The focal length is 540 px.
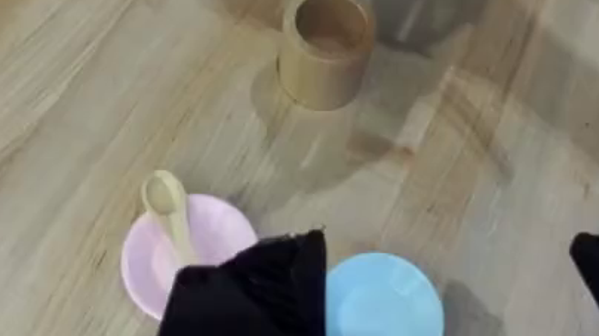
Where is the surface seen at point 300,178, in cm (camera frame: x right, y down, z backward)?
(0.1, 0.7, -35.6)

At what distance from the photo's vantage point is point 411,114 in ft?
1.258

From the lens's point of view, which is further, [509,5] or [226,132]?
[509,5]

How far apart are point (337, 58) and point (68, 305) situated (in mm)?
213

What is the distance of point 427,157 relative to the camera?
37.0cm

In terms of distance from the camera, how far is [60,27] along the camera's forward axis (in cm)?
38.8

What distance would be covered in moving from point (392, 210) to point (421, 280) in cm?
5.2

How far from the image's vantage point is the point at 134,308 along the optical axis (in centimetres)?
31.4

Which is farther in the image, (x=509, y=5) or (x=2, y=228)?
(x=509, y=5)

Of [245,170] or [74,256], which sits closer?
[74,256]

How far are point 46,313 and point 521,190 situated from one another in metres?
0.309

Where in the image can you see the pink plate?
[206,250]

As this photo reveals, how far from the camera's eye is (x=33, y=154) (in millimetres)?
348

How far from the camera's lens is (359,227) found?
1.135ft

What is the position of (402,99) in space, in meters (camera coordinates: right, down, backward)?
(0.074, -0.049, -0.387)

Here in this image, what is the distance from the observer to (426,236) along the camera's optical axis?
347 millimetres

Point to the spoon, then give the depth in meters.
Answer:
[169,213], 0.323 meters

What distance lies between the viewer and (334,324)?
12.38 inches

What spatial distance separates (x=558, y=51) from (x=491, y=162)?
0.388ft
